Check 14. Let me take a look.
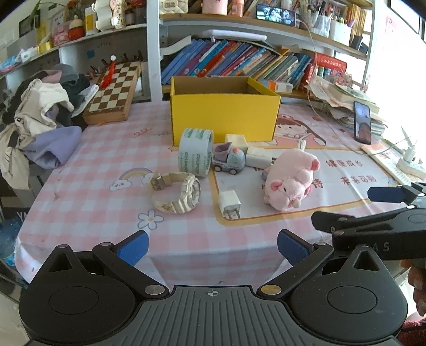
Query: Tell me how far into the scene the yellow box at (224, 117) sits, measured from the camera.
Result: The distance from the camera to the yellow box at (224, 117) is 400 millimeters.
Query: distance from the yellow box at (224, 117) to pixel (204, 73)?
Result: The yellow box at (224, 117) and pixel (204, 73) are 416 millimeters apart.
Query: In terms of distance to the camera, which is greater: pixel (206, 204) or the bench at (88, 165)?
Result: Seen from the camera, of pixel (206, 204) and the bench at (88, 165) the further one is the bench at (88, 165).
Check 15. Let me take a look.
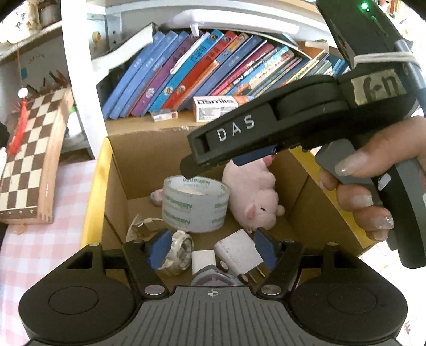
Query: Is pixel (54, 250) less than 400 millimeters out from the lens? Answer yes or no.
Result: Yes
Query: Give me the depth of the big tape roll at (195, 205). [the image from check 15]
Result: From the lens, the big tape roll at (195, 205) is about 208 millimeters away.
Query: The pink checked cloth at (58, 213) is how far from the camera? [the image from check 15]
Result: The pink checked cloth at (58, 213) sits 260 millimeters from the camera.
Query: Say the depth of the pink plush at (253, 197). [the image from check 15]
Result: The distance between the lens and the pink plush at (253, 197) is 238 millimeters.
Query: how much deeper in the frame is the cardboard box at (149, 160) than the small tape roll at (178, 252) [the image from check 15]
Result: The depth of the cardboard box at (149, 160) exceeds that of the small tape roll at (178, 252) by 55 millimeters.
